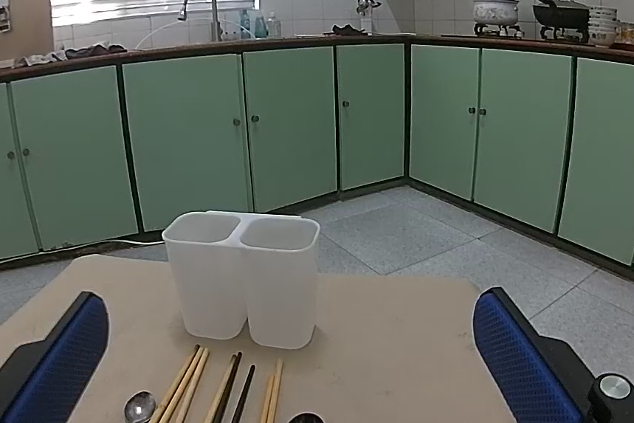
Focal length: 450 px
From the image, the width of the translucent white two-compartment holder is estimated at 5.7 inches.
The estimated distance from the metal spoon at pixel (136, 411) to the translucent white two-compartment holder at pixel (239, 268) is 6.6 inches.
